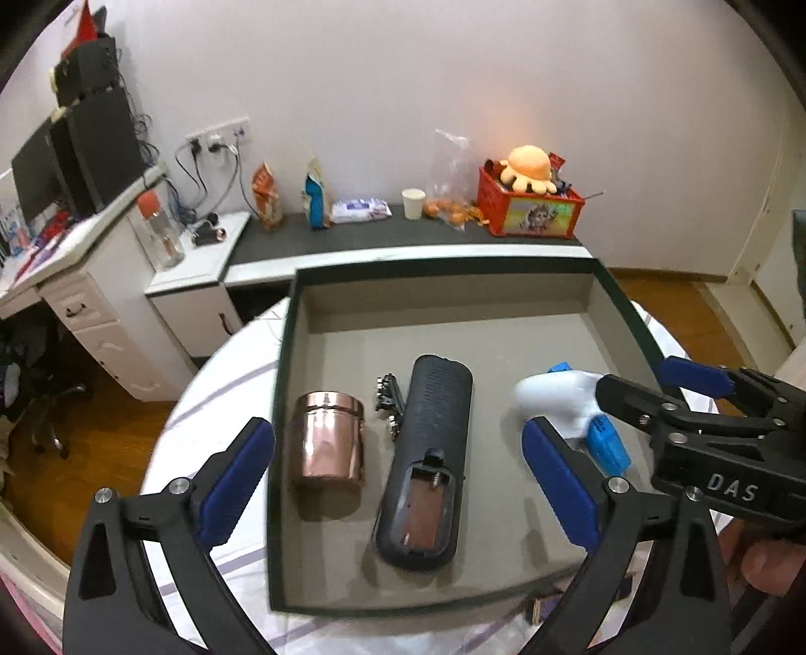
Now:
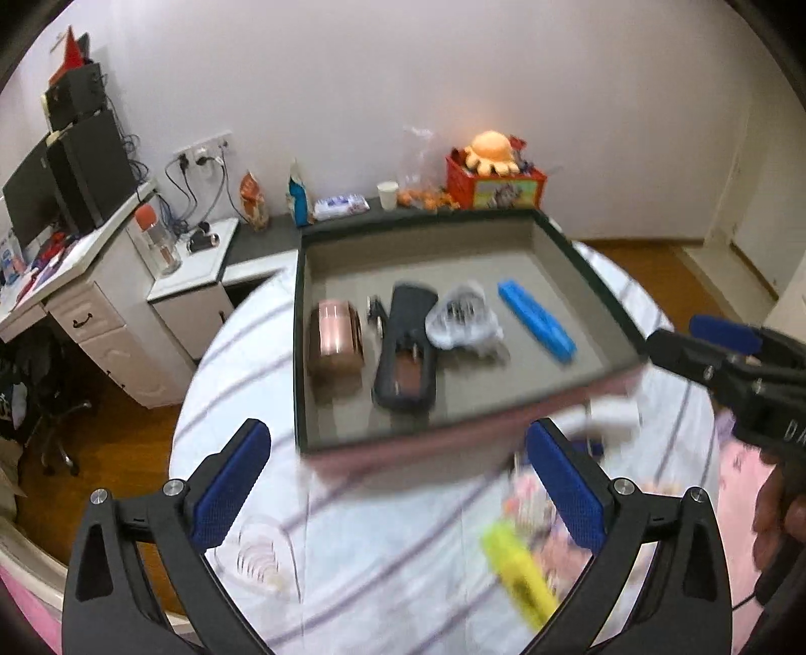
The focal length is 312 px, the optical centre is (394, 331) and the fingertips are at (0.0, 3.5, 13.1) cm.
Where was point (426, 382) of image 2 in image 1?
[448, 528]
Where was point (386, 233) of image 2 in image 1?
[406, 278]
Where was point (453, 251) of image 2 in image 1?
[490, 307]
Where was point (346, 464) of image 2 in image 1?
[336, 617]
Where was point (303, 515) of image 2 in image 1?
[280, 638]
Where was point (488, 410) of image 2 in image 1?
[520, 579]
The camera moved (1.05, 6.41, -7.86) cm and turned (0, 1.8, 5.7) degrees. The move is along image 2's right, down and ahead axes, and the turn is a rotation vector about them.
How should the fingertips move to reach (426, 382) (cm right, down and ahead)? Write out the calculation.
Match in image 1: (448, 528)
Lens distortion: too large to triangulate
Depth by eye ≈ 21.8 cm
Right of the camera = (x - centre x) · depth / focal length = (426 - 394) · 21.8 / 312 = 2.2 cm
Down from the camera = (y - centre y) · depth / focal length = (382 - 331) · 21.8 / 312 = 3.6 cm
Offset = (right, down, depth) - fingertips = (2.2, 3.6, 21.8) - (0.0, 3.5, 13.1) = (2.2, 0.1, 8.7) cm
Between the fingers? no
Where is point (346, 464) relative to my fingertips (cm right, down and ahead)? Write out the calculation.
Match in image 1: (336, 617)
Lens distortion: too large to triangulate
Depth by eye ≈ 19.5 cm
Right of the camera ≈ -3.3 cm
Down from the camera ≈ 9.0 cm
Offset = (right, down, depth) - fingertips = (-3.3, 9.0, 19.5) - (0.0, 3.5, 13.1) = (-3.3, 5.5, 6.4) cm
Between the fingers? no
